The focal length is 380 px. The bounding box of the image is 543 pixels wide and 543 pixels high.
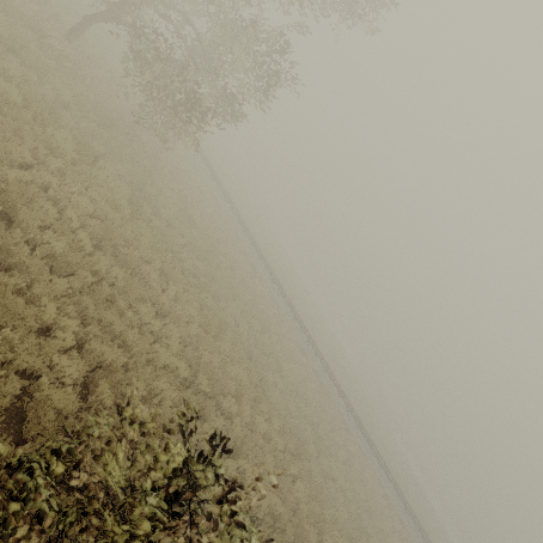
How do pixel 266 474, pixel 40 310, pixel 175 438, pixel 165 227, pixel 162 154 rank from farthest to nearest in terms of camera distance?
pixel 162 154 > pixel 165 227 > pixel 266 474 > pixel 175 438 > pixel 40 310

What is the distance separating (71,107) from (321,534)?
16397mm

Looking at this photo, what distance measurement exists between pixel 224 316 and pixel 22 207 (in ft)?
27.7

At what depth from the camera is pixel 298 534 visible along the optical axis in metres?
10.8

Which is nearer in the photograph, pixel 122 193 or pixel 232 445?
pixel 232 445

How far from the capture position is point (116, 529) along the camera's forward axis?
11.6ft

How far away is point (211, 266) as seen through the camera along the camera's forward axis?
59.7 ft

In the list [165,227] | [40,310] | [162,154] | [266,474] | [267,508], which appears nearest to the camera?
[40,310]

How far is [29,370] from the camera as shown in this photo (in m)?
6.52

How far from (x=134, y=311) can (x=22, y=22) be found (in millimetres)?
11500

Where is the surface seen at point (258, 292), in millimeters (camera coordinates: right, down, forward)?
(-713, 1207, 23250)

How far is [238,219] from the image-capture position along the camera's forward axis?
100 ft

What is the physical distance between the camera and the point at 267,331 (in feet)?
66.2

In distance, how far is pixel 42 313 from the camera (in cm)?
645

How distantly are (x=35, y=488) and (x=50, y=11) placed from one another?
69.8ft

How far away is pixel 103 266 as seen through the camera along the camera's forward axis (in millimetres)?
9307

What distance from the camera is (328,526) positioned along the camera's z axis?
12.8 meters

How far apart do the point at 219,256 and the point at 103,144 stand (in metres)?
7.53

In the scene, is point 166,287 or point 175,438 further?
point 166,287

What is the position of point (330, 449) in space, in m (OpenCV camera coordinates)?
(2.94, 8.67, 19.00)

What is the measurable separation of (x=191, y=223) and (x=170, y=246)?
4.36 metres

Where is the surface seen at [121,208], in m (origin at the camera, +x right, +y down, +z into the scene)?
(-4.67, -2.00, 12.28)

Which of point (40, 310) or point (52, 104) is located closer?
point (40, 310)
